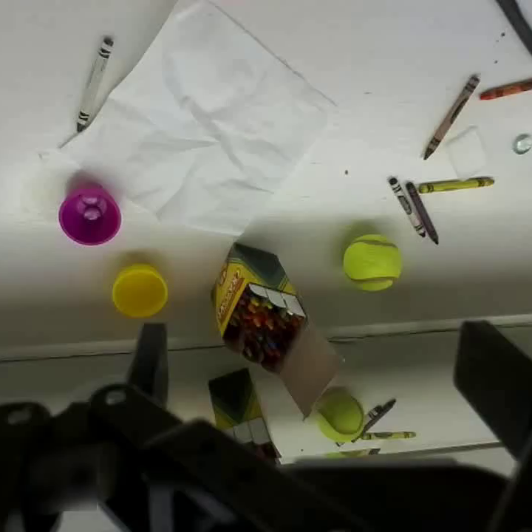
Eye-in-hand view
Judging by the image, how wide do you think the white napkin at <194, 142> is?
19.1cm
